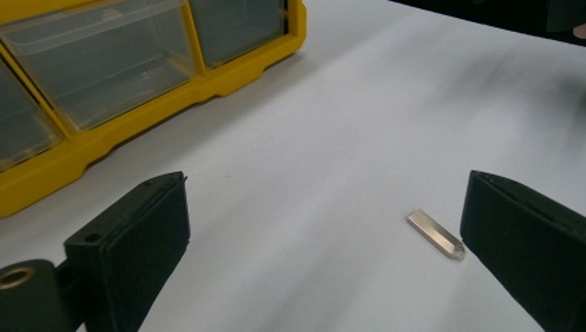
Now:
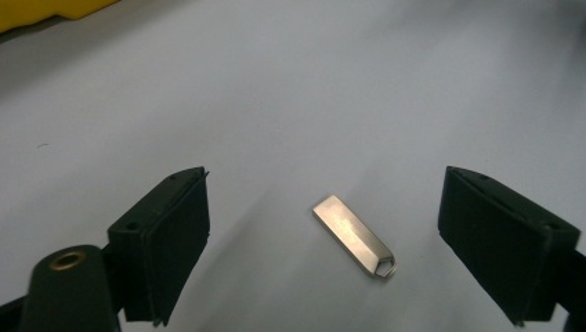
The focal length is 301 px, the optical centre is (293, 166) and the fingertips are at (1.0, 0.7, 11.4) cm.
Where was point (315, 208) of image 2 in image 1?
[409, 217]
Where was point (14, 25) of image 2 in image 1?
[193, 102]
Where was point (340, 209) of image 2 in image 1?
[426, 218]
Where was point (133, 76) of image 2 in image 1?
[272, 133]
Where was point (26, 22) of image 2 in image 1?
[200, 100]
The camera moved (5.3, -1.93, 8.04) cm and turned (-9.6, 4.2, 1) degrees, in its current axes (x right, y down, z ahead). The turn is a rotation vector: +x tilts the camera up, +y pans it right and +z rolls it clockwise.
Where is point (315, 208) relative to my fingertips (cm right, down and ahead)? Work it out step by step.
In image 1: (409, 217)
Lens distortion: small
Without the rotation = (409, 217) rotated by (9.6, -4.2, -1) degrees = (383, 164)
Disparity in x = 383 - 315 = 68 px
Pixels from centre = 383 - 293 = 90 px
Depth = (focal length × move right - pixels from centre × move ahead) / disparity = (301 × 5.3 - 90 × 8.04) / 68 = (1595.3 - 723.6) / 68 = 871.7 / 68 = 12.8 cm
Right of the camera = (x - centre x) × depth / focal length = (315 - 293) × 12.8 / 301 = 0.9 cm
Down from the camera = (y - centre y) × depth / focal length = (208 - 166) × 12.8 / 301 = 1.8 cm
Offset = (right, down, depth) - fingertips = (0.9, 1.8, 12.8) - (1.0, 0.7, 11.4) = (-0.1, 1.1, 1.4) cm
Between the fingers? maybe
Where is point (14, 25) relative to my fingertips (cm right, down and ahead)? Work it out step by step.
In image 1: (193, 102)
Lens distortion: small
Without the rotation = (193, 102) rotated by (9.6, -4.2, -1) degrees = (160, 46)
Disparity in x = 160 - 14 = 146 px
Pixels from centre = 160 - 293 = -133 px
Depth = (focal length × move right - pixels from centre × move ahead) / disparity = (301 × 5.3 - (-133) × 8.04) / 146 = (1595.3 - (-1069.32)) / 146 = 2664.62 / 146 = 18.3 cm
Right of the camera = (x - centre x) × depth / focal length = (14 - 293) × 18.3 / 301 = -17.0 cm
Down from the camera = (y - centre y) × depth / focal length = (25 - 166) × 18.3 / 301 = -8.6 cm
Offset = (right, down, depth) - fingertips = (-17.0, -8.6, 18.3) - (1.0, 0.7, 11.4) = (-18.0, -9.3, 6.9) cm
Between the fingers? no
